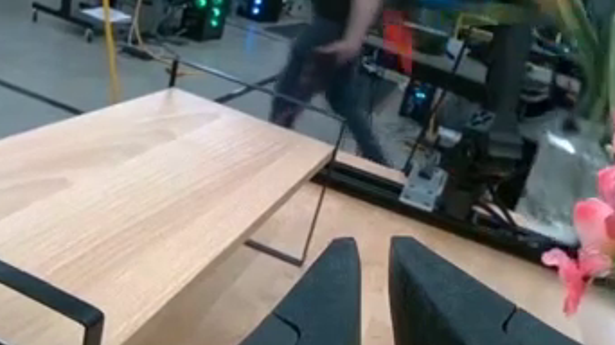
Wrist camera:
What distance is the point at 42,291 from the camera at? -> 24.6cm
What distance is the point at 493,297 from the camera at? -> 7.8cm
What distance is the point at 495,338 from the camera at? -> 6.7cm
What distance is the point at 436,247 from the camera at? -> 79.5cm
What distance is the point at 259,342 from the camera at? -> 6.7cm
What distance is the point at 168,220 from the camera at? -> 39.8cm
